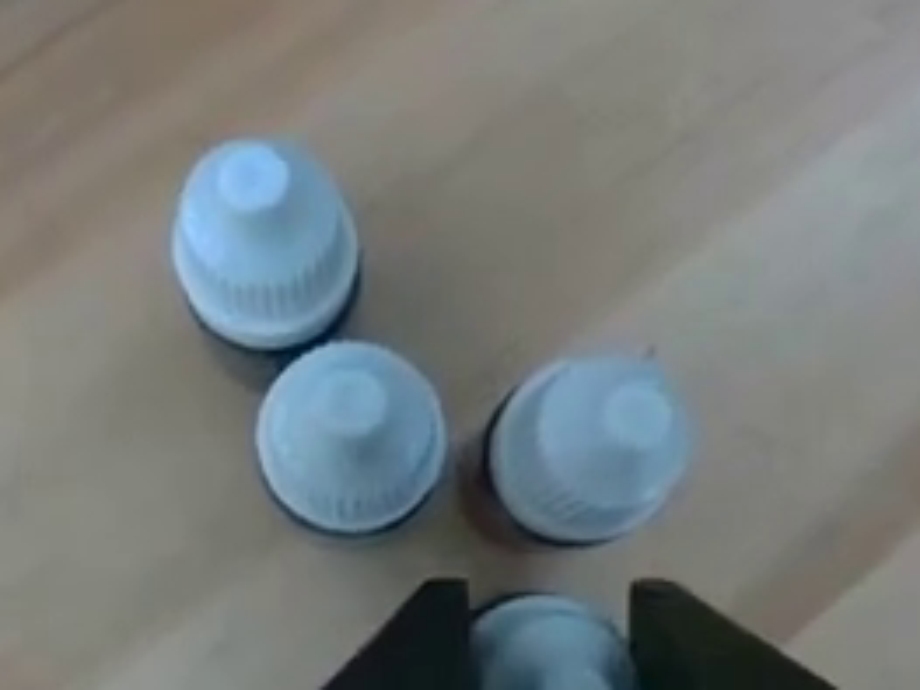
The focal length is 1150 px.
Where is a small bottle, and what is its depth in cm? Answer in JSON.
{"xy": [550, 649], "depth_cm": 10.2}
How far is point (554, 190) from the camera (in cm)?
14.6
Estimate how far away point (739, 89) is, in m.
0.15
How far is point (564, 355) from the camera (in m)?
0.14
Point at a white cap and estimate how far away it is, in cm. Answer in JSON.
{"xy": [264, 222], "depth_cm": 9.7}
